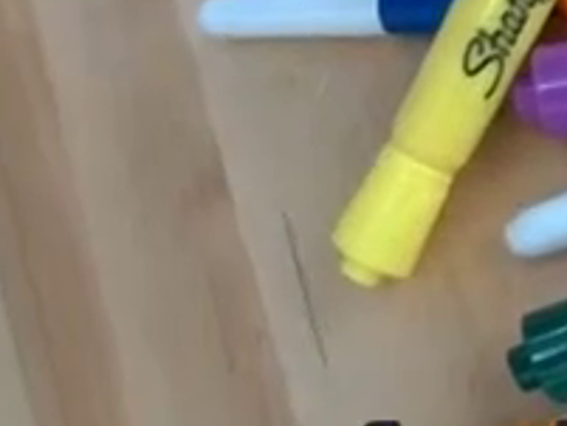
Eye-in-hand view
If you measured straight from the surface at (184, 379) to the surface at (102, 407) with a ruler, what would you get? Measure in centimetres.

2.6 centimetres

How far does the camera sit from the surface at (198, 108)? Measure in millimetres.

232 millimetres

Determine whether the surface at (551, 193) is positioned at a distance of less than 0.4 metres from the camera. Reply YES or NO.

YES

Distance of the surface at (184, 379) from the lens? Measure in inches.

8.6 inches

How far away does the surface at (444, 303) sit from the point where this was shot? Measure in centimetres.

18.8 centimetres

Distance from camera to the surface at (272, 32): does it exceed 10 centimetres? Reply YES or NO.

YES

